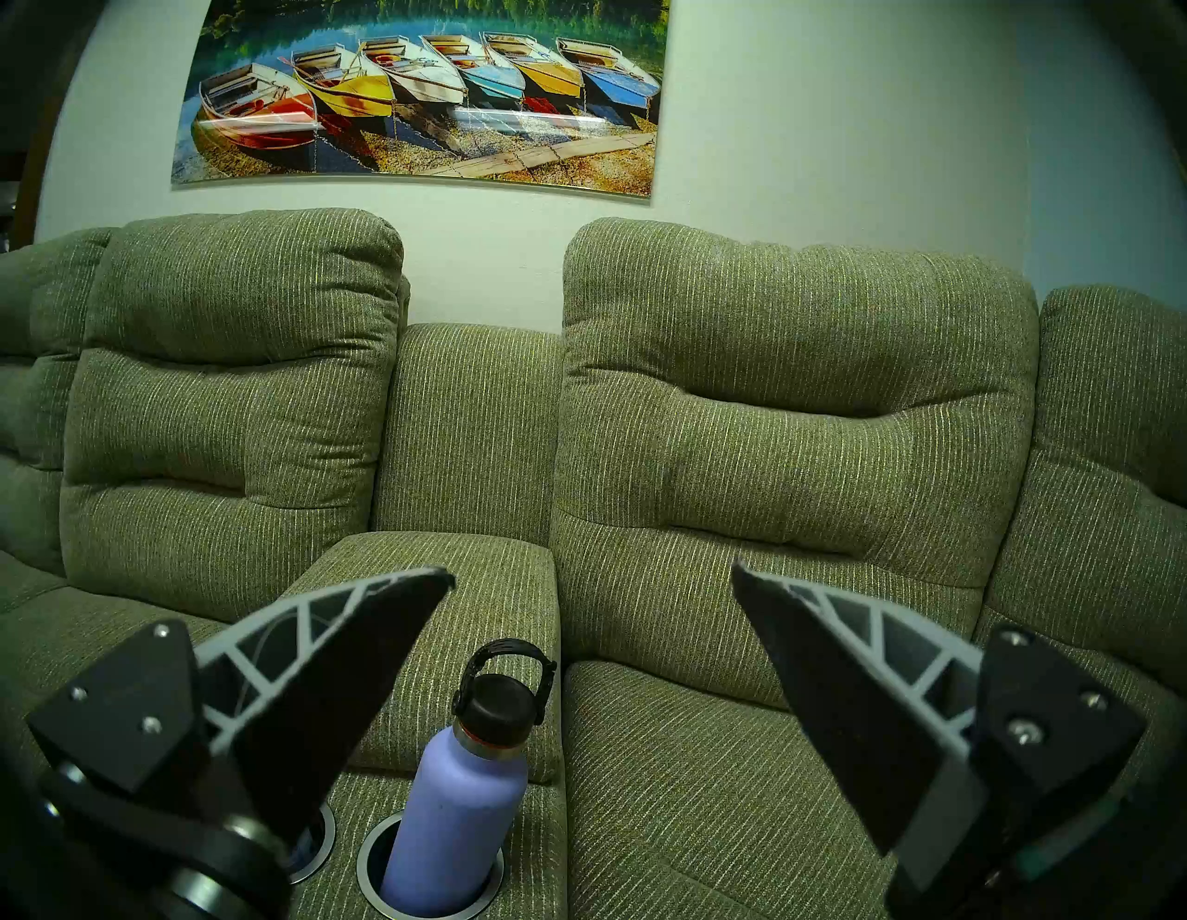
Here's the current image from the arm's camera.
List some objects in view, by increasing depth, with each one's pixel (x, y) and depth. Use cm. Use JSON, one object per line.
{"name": "purple water bottle", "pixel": [467, 791], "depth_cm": 24.9}
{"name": "green fabric couch", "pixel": [205, 420], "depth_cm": 60.5}
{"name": "colorful boat picture", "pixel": [258, 106], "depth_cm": 86.0}
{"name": "colorful boat picture", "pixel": [349, 84], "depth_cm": 87.0}
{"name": "colorful boat picture", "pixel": [418, 72], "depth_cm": 87.6}
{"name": "colorful boat picture", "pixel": [487, 73], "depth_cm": 88.8}
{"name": "colorful boat picture", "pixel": [549, 72], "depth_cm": 89.4}
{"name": "colorful boat picture", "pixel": [623, 83], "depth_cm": 90.8}

